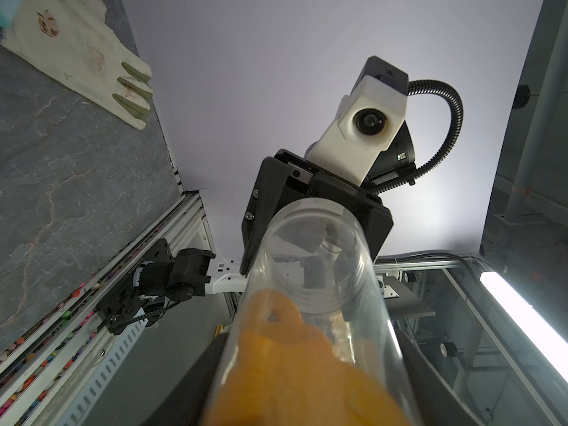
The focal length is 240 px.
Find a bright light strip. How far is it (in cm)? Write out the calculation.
Position in the image: (549, 343)
Opposite edges: (549, 361), (567, 343)
Span in pixels = sqrt((567 - 549)**2 + (361 - 343)**2) = 25 px
Actual span ~ 5.7 cm
Depth = focal length * actual span / span in pixels = 240 * 5.7 / 25 = 54.7 cm
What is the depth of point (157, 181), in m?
0.554
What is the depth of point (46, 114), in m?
0.327
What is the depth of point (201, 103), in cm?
61.9
